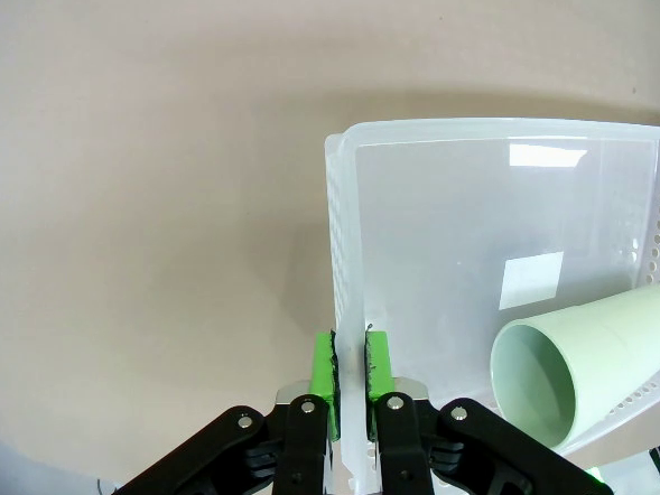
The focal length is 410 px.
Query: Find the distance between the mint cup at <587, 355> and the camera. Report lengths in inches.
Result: 7.4
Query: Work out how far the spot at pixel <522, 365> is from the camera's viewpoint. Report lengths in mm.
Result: 240
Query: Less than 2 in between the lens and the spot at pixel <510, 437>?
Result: Nope
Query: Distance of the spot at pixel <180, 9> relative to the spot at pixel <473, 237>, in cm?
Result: 22.7
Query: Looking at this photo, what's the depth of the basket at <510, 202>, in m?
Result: 0.222
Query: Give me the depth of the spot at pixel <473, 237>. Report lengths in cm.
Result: 22.6
